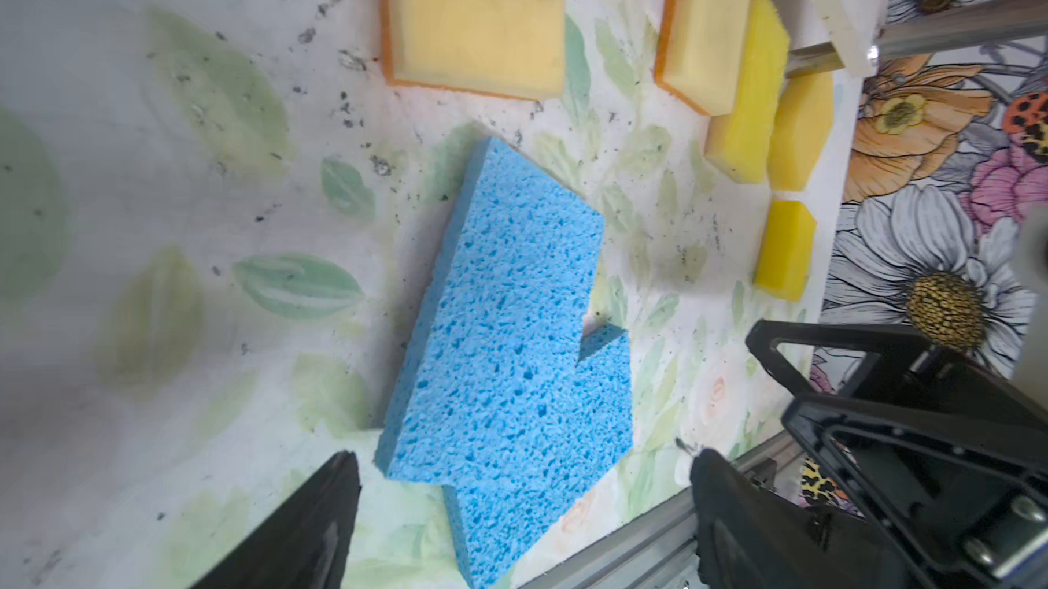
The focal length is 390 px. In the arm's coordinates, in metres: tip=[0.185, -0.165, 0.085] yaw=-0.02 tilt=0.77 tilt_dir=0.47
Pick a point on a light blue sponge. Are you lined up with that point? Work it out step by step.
Light blue sponge: at (508, 412)
Going straight down, the gripper lands at: (422, 396)
Offset right in the picture ≈ 0.034 m
Offset up in the picture ≈ -0.017 m
Picture right, in the arm's axes = (cos(yaw), sin(yaw)) = (cos(-0.02), sin(-0.02)) = (1.000, -0.020)
Picture up, in the arm's axes = (-sin(yaw), cos(yaw)) = (0.020, 1.000)
Move = offset right · picture right + offset up · picture up = 0.034 · (1.000, -0.020) + (-0.017) · (0.020, 1.000) = (0.034, -0.018) m
Target = tip + move = (0.185, -0.165) + (0.034, -0.018) = (0.219, -0.183) m
Length of the move = √(0.034² + (-0.018)²) = 0.038 m
Lined up (within 0.02 m)? 0.038 ≥ 0.02, so no
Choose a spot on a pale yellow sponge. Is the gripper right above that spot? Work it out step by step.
Pale yellow sponge: at (805, 111)
Going straight down, the gripper lands at: (422, 396)
Offset right in the picture ≈ 0.381 m
Offset up in the picture ≈ 0.138 m
Picture right, in the arm's axes = (cos(yaw), sin(yaw)) = (cos(-0.02), sin(-0.02)) = (1.000, -0.020)
Picture up, in the arm's axes = (-sin(yaw), cos(yaw)) = (0.020, 1.000)
Move = offset right · picture right + offset up · picture up = 0.381 · (1.000, -0.020) + 0.138 · (0.020, 1.000) = (0.384, 0.130) m
Target = tip + move = (0.185, -0.165) + (0.384, 0.130) = (0.569, -0.035) m
Length of the move = √(0.384² + 0.130²) = 0.405 m
Lined up (within 0.02 m)? 0.405 ≥ 0.02, so no
